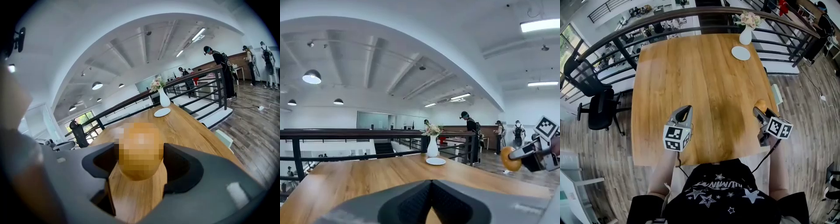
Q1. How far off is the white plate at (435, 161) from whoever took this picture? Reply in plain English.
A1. I'd say 0.63 m.

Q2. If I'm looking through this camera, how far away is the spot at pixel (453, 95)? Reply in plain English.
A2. I'd estimate 5.38 m.

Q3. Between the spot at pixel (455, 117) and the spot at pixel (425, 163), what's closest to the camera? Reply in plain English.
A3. That would be the spot at pixel (425, 163).

